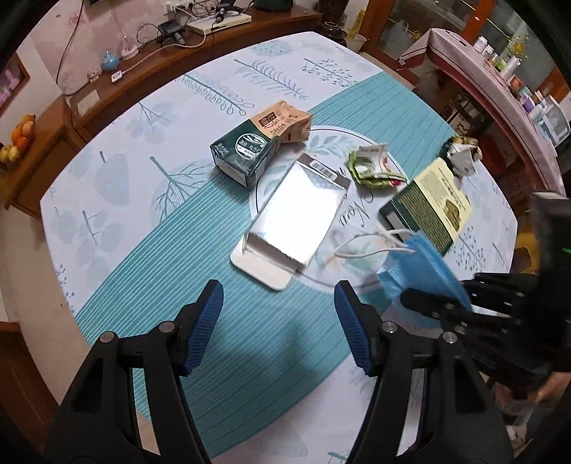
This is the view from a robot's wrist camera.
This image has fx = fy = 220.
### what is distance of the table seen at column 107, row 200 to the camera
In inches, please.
8.5 in.

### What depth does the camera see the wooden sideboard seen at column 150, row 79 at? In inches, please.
32.3 in.

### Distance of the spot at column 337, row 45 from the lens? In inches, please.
14.5 in.

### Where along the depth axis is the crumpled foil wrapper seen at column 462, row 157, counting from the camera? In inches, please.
9.2 in.

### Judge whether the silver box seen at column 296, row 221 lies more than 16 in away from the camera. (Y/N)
N.

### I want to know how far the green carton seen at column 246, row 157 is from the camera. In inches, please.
8.0 in.

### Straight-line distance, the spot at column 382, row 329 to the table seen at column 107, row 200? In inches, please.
11.9 in.

